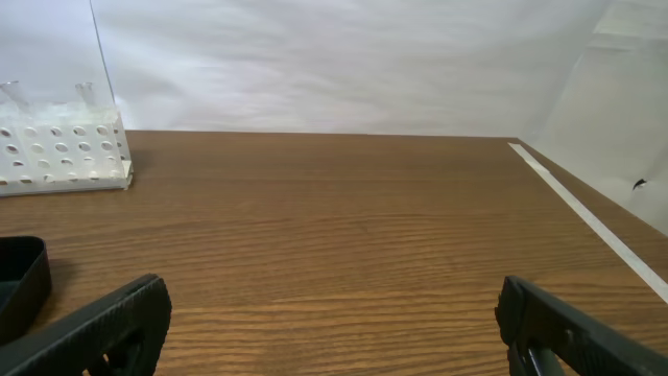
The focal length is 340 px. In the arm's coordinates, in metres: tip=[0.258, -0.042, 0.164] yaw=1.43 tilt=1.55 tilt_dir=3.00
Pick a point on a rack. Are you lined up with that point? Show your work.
Rack: pixel (63, 155)
Going straight down, the gripper lands: below the image
Offset right in the image ≈ -0.308 m
Offset up in the image ≈ 0.284 m
Image right, in the arm's axes = (cos(yaw), sin(yaw)) = (cos(1.43), sin(1.43)) = (0.140, 0.990)
Image up, in the arm's axes = (-sin(yaw), cos(yaw)) = (-0.990, 0.140)
Move = offset right · image right + offset up · image up = -0.308 · (0.140, 0.990) + 0.284 · (-0.990, 0.140) = (-0.324, -0.265) m
New position = tip + move = (0.258, -0.042) + (-0.324, -0.265) = (-0.066, -0.307) m
Length of the move = √((-0.324)² + (-0.265)²) = 0.419 m
Lined up (within 0.02 m)? 0.419 ≥ 0.02, so no
